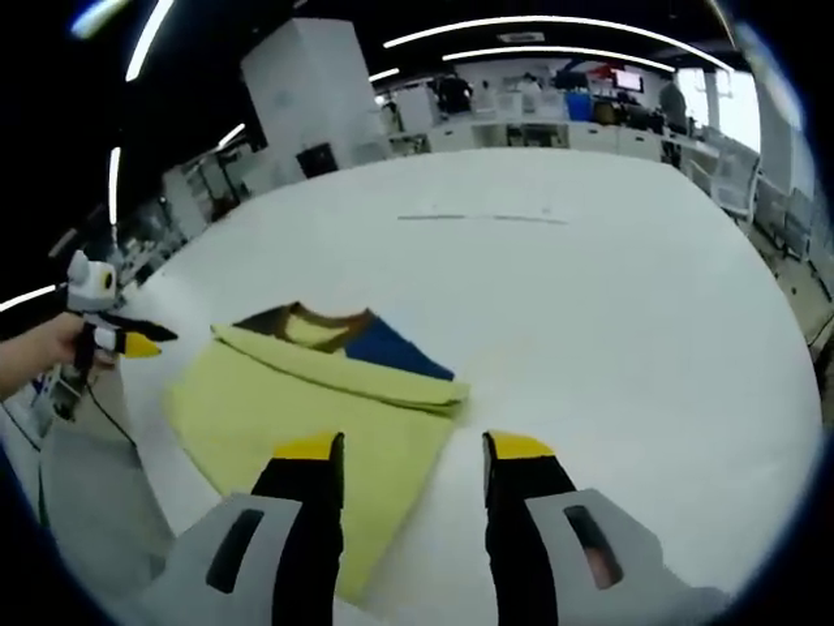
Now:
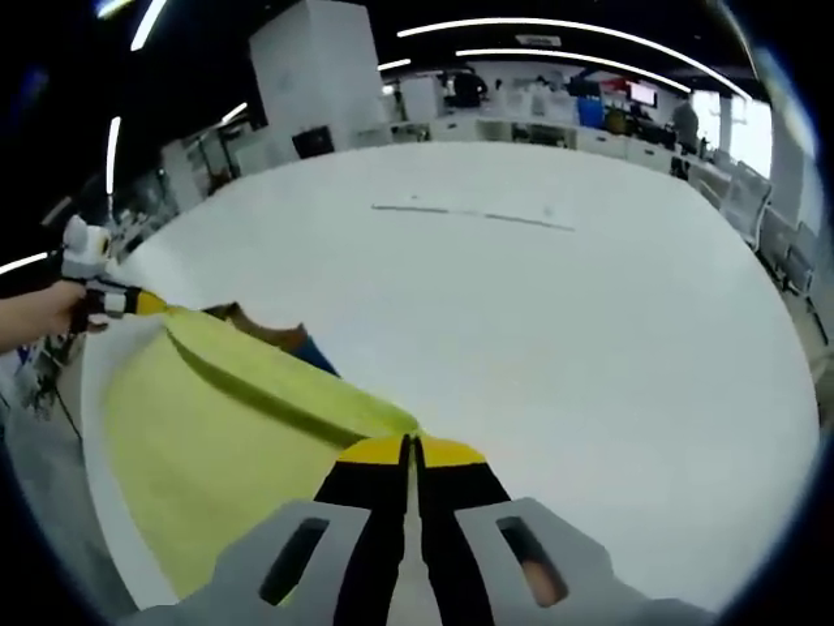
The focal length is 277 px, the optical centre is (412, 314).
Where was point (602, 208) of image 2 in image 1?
[590, 200]
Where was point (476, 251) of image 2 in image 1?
[490, 246]
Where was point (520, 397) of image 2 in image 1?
[536, 339]
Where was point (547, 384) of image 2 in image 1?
[554, 329]
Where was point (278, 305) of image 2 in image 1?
[336, 300]
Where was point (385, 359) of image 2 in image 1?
[436, 326]
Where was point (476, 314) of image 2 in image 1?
[497, 290]
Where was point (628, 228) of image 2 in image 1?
[613, 216]
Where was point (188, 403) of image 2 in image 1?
[268, 383]
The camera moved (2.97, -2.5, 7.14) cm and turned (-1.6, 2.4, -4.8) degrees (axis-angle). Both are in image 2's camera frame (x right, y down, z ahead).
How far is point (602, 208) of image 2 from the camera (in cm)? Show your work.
Same point in image 1: (590, 200)
Lens distortion: too large to triangulate
Estimated depth ≈ 31.7 cm
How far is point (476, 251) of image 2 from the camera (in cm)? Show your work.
Same point in image 1: (490, 246)
Lens distortion: small
Without the rotation = (490, 246) rotated by (1.6, -2.4, 4.8) degrees = (484, 245)
Shift in x = 484 − 476 = 8 px, too small to triangulate
Estimated depth ≈ 26.7 cm
